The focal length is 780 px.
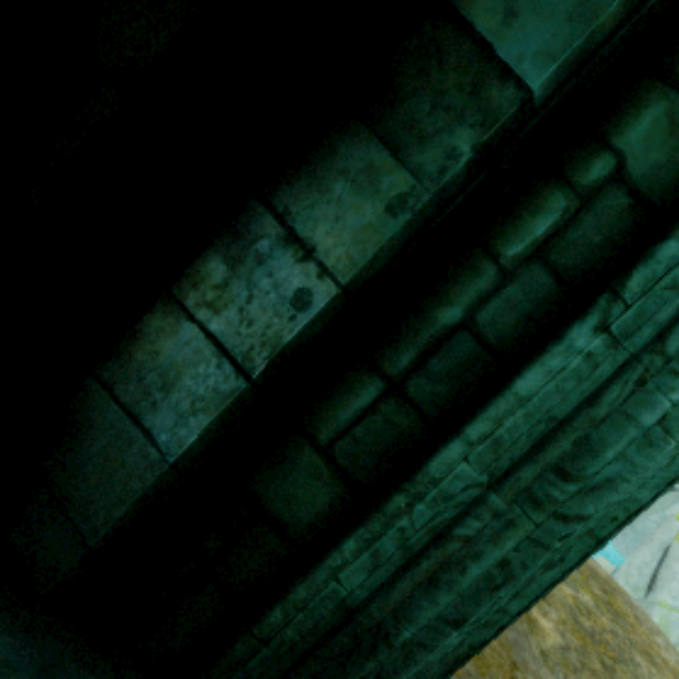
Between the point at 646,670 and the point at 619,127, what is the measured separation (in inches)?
439

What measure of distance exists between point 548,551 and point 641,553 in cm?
3706

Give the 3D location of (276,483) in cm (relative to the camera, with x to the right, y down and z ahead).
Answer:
(-17, 43, 230)

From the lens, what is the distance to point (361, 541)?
2.14 metres

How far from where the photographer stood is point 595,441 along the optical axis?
2.12 metres

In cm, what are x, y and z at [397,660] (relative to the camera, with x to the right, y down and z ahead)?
(19, 102, 237)

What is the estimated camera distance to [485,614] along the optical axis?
7.55ft

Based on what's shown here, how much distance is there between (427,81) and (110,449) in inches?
52.2

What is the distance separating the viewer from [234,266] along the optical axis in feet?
7.29

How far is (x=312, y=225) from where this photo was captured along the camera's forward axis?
215cm

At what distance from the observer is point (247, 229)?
87.2 inches

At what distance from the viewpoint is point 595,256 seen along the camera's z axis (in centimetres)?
202

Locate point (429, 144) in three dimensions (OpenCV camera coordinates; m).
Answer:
(0.24, -0.49, 2.05)

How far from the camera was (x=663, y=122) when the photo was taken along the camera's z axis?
1.98 metres

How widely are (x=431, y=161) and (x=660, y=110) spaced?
60 centimetres

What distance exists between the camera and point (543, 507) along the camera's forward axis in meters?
2.16
